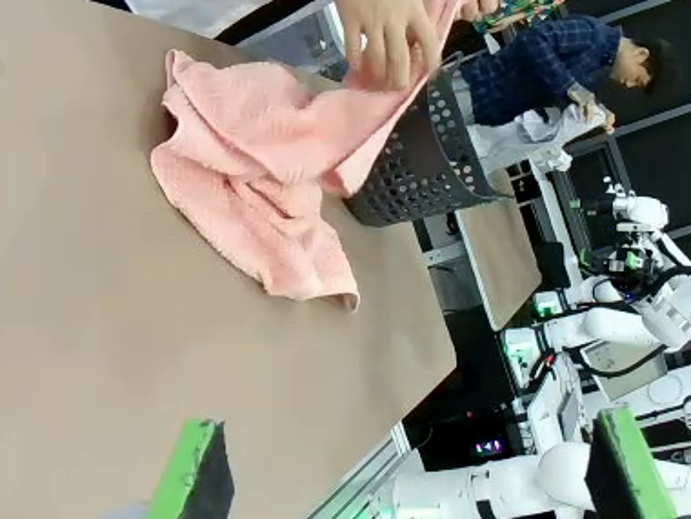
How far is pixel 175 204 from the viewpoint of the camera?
679 millimetres

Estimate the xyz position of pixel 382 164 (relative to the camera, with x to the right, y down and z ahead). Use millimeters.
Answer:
(56, -146, 1011)

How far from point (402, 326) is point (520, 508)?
38.5 centimetres

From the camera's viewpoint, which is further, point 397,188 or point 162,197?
point 397,188

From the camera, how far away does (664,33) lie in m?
4.343

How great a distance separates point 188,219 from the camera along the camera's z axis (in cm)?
69.5

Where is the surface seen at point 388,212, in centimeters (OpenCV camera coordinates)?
(6.9, -7.7, 107.4)

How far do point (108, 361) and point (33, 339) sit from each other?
78 millimetres

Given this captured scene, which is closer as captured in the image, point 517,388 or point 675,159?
point 517,388

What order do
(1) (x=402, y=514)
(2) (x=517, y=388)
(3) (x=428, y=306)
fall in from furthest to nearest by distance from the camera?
(2) (x=517, y=388) > (3) (x=428, y=306) > (1) (x=402, y=514)

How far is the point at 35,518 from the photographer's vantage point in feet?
1.368

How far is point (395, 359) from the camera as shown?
3.448 feet

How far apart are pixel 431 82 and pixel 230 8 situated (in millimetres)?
437

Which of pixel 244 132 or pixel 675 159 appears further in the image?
pixel 675 159

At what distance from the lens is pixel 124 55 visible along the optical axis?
66.2 centimetres

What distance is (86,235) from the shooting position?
1.817 feet

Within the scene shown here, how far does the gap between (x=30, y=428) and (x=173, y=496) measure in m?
0.379

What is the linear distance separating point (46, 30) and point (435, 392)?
1.968 m

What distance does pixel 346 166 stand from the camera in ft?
2.587

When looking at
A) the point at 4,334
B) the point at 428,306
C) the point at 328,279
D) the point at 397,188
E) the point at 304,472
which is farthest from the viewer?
the point at 428,306

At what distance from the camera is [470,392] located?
7.241 ft

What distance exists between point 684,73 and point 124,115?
15.549 feet

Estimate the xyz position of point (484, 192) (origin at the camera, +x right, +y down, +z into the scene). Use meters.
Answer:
(0.223, -0.108, 1.040)
